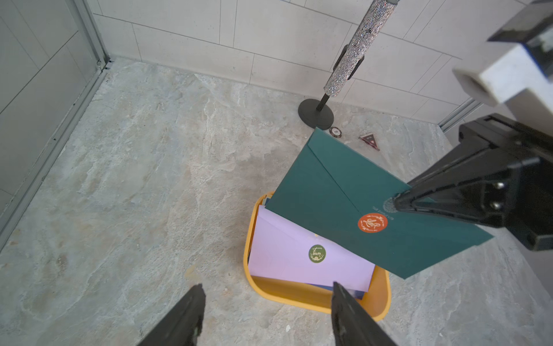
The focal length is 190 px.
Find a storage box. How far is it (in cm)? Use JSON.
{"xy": [310, 297], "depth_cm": 30.9}
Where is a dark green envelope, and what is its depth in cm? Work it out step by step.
Location: (335, 188)
Edges: (290, 167), (441, 260)
Apparent span = √((441 − 290)² + (260 − 167)²) = 177 px
True span ≈ 20.6 cm
Depth = focal length × true span ÷ apparent span = 190 × 20.6 ÷ 177 = 22.1 cm
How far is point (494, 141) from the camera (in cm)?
15.6
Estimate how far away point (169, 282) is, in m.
0.292
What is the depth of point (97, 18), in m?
0.454
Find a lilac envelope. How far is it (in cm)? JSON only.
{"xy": [285, 254], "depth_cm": 31.3}
